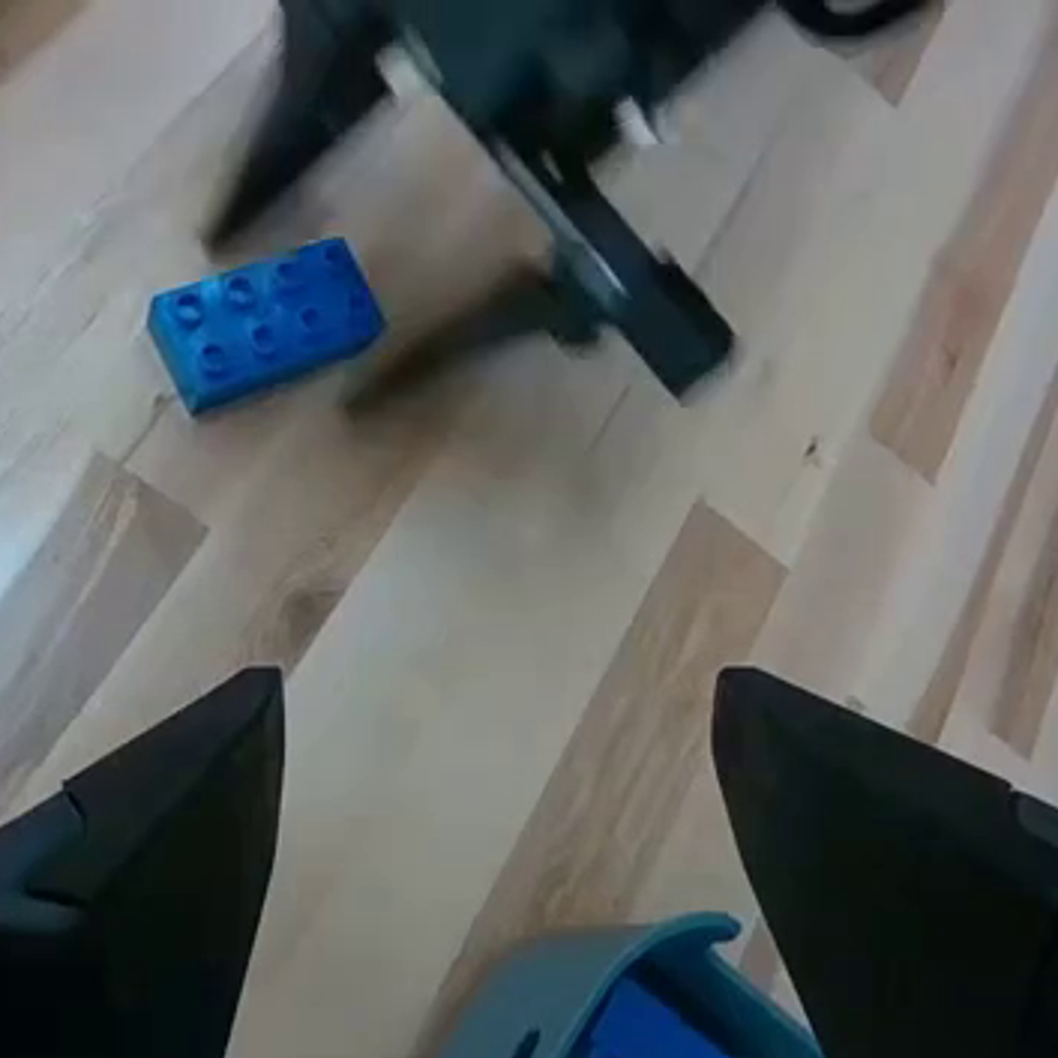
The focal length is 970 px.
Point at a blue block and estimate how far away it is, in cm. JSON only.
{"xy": [283, 316], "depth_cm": 28.7}
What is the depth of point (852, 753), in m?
0.081
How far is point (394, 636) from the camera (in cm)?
30.0
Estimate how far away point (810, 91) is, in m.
0.414
